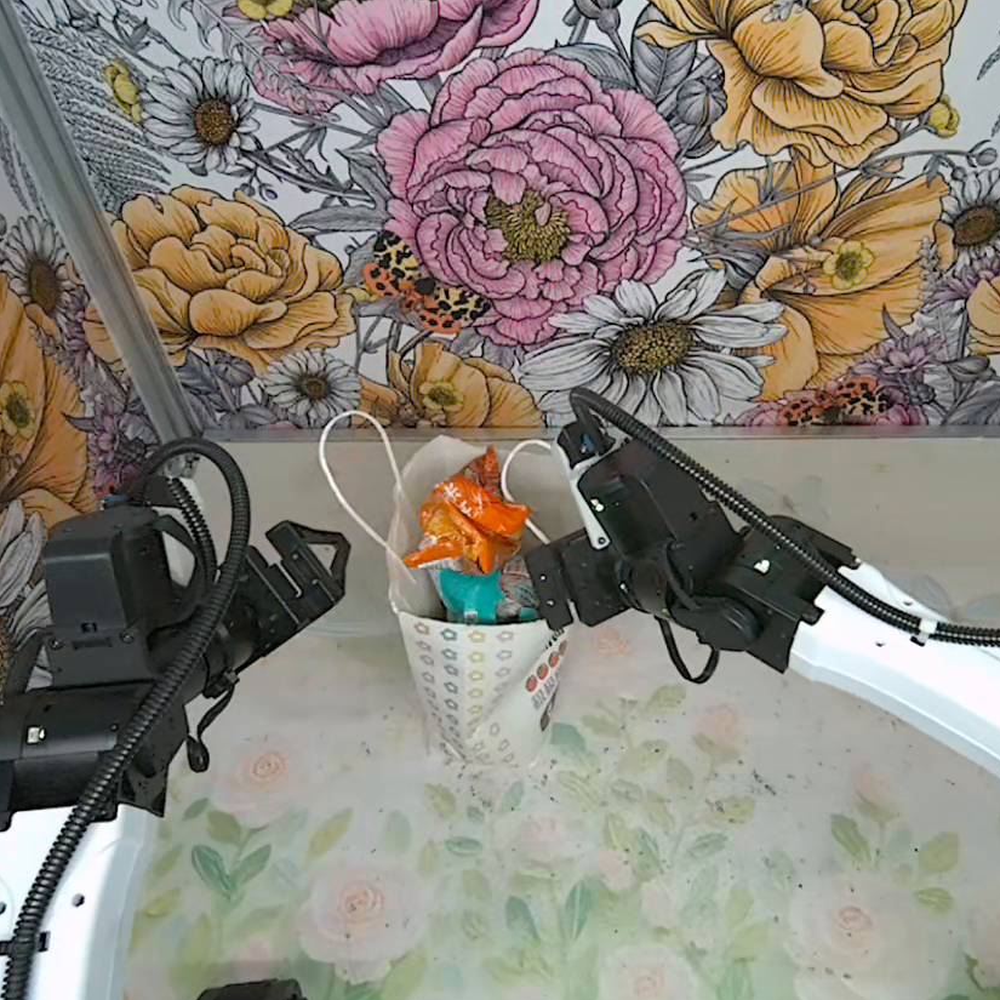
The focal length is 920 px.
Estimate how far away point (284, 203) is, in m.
1.01
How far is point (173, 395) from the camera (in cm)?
120.4
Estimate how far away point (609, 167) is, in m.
0.99
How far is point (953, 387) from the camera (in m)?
1.23
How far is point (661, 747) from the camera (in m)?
0.95
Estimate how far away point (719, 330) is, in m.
1.15
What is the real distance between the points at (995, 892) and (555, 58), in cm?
90.3
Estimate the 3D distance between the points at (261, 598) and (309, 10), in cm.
59.5
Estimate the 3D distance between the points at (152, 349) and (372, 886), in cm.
71.1
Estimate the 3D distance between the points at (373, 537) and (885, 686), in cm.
43.4
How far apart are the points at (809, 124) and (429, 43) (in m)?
0.39
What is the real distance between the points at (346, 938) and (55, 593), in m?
0.49
